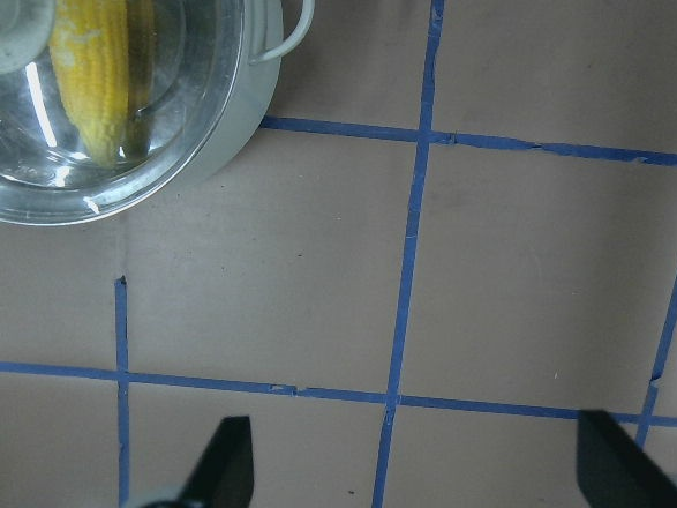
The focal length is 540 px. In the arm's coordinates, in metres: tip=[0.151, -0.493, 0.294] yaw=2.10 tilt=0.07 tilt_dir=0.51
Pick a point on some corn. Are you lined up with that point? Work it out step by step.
Corn: at (92, 62)
Going straight down, the gripper lands at: (386, 236)
Gap right in the image ≈ -0.182 m
Gap up in the image ≈ 0.133 m
Image right, in the arm's axes = (cos(yaw), sin(yaw)) = (cos(2.10), sin(2.10)) = (-0.505, 0.863)
Image up, in the arm's axes = (-sin(yaw), cos(yaw)) = (-0.863, -0.505)
Move = gap right × image right + gap up × image up = -0.182 × (-0.505, 0.863) + 0.133 × (-0.863, -0.505) = (-0.023, -0.224) m
Goal = tip + move = (0.151, -0.493) + (-0.023, -0.224) = (0.128, -0.717) m
Distance to move = √((-0.023)² + (-0.224)²) = 0.225 m
Lined up (within 0.02 m)? 0.225 ≥ 0.02, so no
